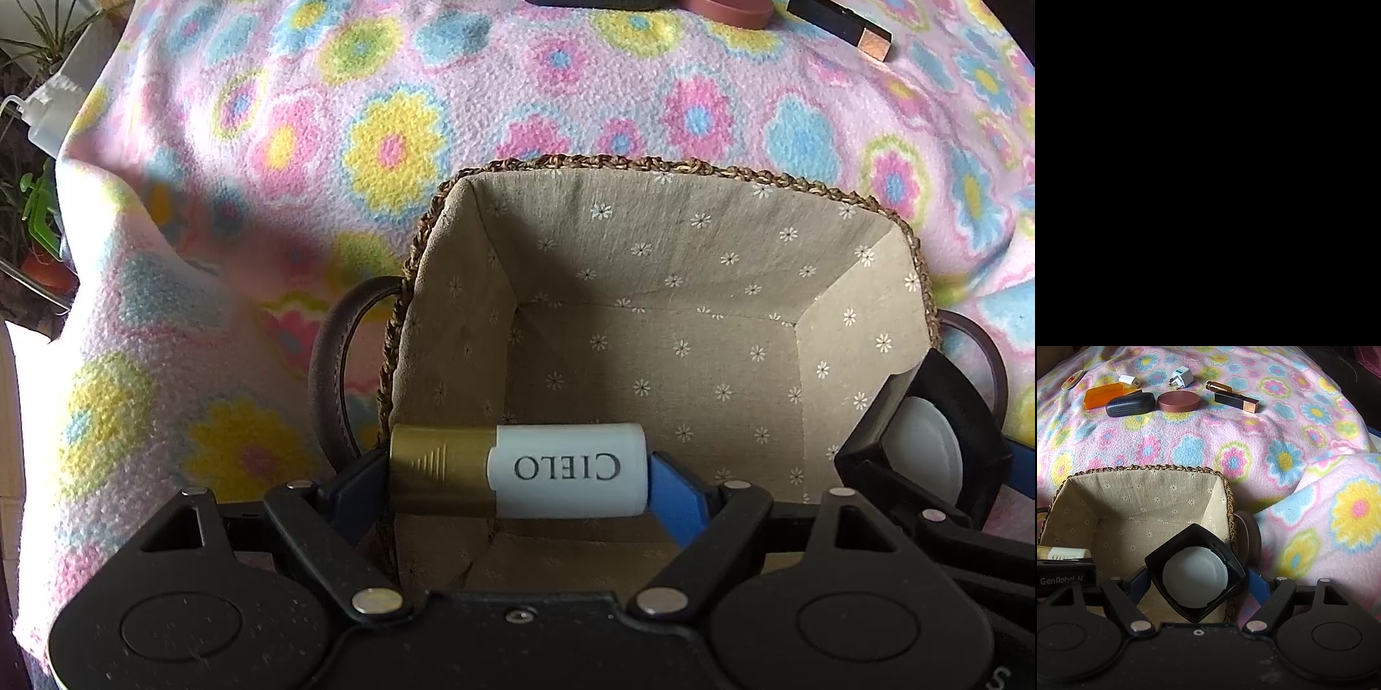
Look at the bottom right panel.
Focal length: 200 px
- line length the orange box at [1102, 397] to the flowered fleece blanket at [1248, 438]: 0.295 m
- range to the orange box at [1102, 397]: 0.295 m
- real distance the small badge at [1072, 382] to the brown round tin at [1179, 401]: 0.326 m
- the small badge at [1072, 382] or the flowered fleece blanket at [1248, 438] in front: the flowered fleece blanket
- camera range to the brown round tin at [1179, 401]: 0.281 m
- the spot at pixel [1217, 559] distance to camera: 0.144 m
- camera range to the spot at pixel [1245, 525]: 0.175 m
